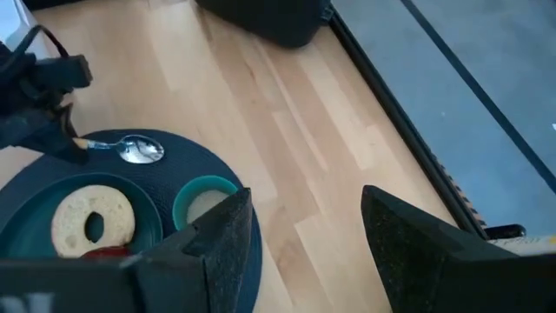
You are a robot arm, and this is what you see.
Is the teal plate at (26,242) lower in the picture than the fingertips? yes
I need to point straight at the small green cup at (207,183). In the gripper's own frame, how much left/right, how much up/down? 0.095 metres left and 0.094 metres down
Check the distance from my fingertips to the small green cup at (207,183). roughly 0.249 metres
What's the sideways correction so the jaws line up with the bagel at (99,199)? 0.250 metres left
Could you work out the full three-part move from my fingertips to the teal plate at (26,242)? 0.343 metres left, 0.181 metres down and 0.211 metres forward
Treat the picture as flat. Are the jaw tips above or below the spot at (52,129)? below
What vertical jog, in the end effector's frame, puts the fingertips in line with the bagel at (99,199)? 0.132 metres down
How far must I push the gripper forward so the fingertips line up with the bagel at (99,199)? roughly 0.237 metres
